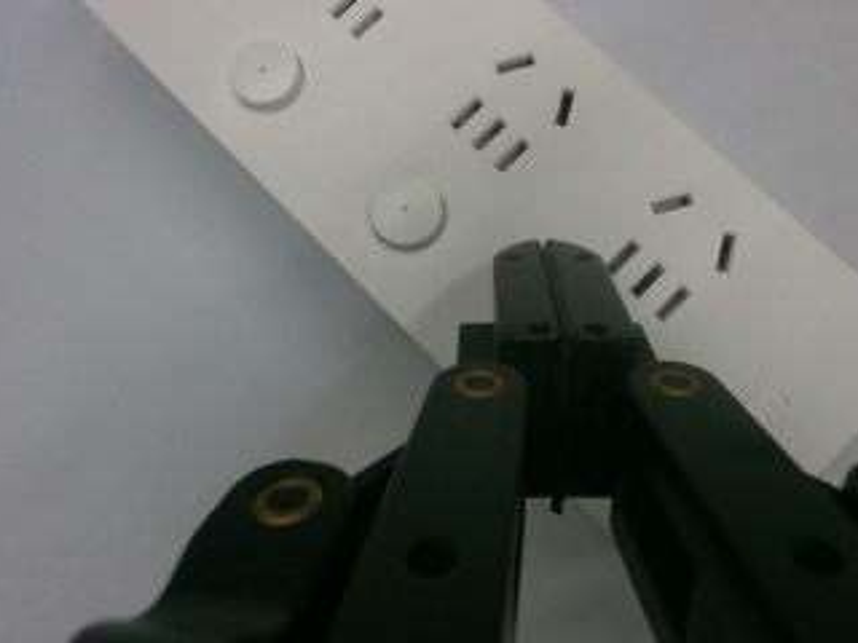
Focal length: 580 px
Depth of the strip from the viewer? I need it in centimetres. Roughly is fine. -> 12 centimeters
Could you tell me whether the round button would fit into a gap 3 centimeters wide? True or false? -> true
